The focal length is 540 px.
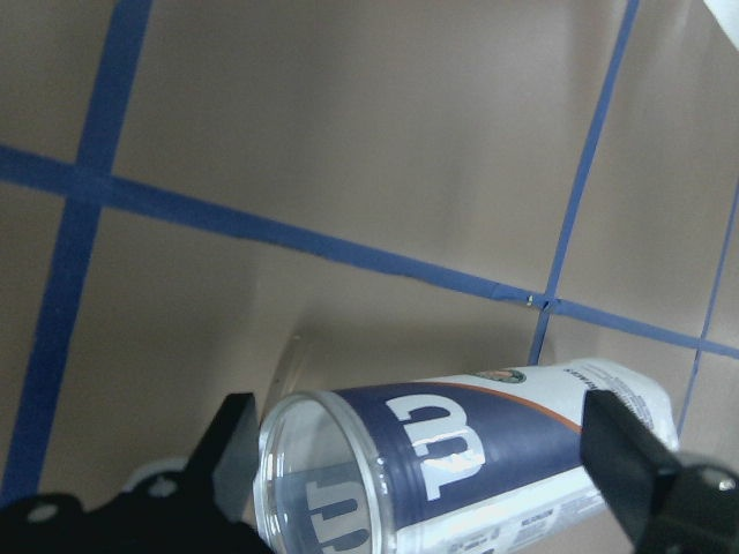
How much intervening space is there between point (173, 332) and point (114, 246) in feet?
0.11

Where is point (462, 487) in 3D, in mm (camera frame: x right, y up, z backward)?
(27, -68, -173)

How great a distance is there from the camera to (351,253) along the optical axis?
0.22 meters

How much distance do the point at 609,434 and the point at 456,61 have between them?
0.581ft

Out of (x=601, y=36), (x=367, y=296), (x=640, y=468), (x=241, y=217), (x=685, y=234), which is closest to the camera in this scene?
(x=640, y=468)

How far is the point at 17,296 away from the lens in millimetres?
153

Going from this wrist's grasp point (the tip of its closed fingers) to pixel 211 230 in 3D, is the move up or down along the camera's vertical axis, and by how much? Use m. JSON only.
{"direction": "up", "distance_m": 0.054}

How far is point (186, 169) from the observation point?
0.580 feet

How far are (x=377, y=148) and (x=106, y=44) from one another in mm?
103

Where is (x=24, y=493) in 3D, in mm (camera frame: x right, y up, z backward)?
(-107, -66, -162)

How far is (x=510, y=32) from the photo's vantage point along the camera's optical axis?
0.26 metres

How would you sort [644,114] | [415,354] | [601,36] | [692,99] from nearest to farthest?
[415,354] < [601,36] < [644,114] < [692,99]

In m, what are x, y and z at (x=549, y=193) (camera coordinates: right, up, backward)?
(0.094, 0.045, -0.298)

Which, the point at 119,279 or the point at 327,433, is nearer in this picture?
the point at 119,279

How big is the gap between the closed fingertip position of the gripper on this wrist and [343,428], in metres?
0.03

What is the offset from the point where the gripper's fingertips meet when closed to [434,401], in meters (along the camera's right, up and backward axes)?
(0.008, -0.005, -0.030)

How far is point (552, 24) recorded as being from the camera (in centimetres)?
27.8

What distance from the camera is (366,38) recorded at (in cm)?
21.1

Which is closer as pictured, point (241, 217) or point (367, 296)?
point (241, 217)

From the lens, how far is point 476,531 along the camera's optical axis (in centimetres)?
17.6

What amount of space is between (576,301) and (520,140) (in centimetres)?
11.4

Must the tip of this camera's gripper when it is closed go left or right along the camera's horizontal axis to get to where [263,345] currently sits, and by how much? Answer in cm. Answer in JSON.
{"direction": "left", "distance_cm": 5.5}

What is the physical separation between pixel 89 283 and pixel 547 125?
0.23 metres

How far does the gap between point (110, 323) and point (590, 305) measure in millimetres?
279

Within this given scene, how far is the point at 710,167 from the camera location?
419 mm

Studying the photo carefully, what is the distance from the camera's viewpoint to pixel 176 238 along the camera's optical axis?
0.18 m

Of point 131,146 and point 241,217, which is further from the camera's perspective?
point 241,217
